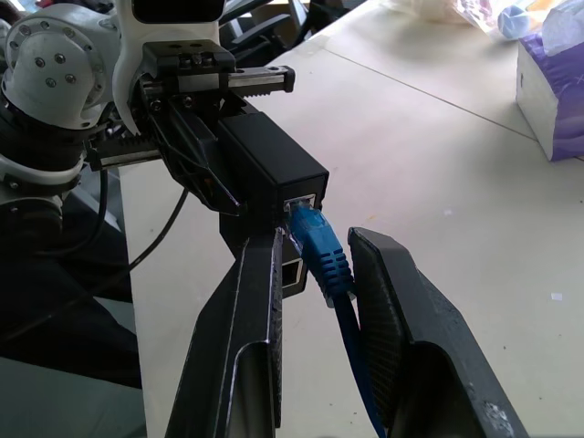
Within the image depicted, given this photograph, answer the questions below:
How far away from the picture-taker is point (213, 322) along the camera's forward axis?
65 mm

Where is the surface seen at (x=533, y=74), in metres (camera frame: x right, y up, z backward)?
(0.215, 0.126, -0.311)

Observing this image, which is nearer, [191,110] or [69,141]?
[191,110]

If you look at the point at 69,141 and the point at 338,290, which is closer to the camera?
the point at 338,290

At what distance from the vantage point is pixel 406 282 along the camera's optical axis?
69 millimetres

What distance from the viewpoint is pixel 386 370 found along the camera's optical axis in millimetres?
68

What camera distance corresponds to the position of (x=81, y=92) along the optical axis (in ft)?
0.693

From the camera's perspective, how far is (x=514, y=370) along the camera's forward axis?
21.3 cm

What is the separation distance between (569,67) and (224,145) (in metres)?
0.296

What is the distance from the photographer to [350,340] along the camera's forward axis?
8.5 cm

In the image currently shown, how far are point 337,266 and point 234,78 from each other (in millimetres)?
107

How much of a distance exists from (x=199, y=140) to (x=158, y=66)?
43mm

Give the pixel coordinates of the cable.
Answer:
(321, 255)

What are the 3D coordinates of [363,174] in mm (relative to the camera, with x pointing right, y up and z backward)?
(82, 47, -388)

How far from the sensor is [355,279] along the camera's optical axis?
89mm

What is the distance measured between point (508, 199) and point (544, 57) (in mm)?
122

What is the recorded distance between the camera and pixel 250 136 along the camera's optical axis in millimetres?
125
